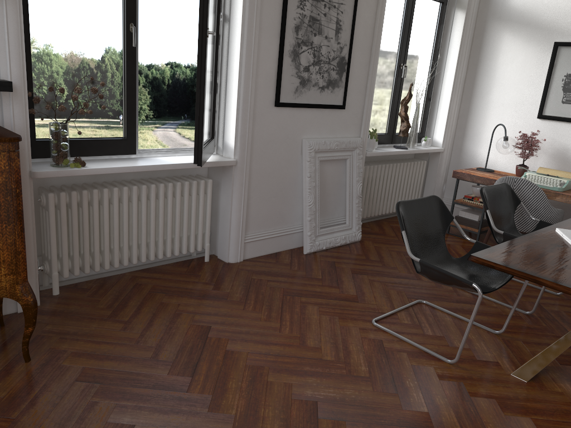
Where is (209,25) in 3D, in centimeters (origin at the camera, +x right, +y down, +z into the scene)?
(-53, -138, 343)

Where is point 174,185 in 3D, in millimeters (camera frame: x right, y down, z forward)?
(-870, -306, 3886)

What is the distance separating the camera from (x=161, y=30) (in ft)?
22.3

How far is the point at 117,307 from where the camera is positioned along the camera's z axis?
10.9ft

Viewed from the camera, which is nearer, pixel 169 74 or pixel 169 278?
pixel 169 278

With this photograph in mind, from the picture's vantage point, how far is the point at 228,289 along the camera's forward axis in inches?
148

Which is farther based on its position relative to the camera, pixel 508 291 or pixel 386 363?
pixel 508 291

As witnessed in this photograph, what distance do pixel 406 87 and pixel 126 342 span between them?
4404 millimetres

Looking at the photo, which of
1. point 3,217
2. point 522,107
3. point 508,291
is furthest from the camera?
point 522,107

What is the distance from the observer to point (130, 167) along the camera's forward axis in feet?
11.1

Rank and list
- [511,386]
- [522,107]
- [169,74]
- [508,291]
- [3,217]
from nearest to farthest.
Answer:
[3,217] < [511,386] < [508,291] < [522,107] < [169,74]

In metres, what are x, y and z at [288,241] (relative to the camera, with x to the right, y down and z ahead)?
(0.02, 0.16, 4.71)

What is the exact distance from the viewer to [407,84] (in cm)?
582

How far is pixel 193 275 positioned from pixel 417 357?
1.84 meters

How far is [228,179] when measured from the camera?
410 cm

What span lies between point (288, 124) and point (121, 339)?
2299mm

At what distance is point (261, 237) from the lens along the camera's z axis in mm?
4454

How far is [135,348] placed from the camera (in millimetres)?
2876

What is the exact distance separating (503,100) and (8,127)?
5206 millimetres

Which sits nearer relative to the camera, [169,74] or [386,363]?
[386,363]

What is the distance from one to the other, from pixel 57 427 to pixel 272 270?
2.27m

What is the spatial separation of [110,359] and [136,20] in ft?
7.48

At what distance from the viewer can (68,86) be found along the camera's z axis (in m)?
3.27
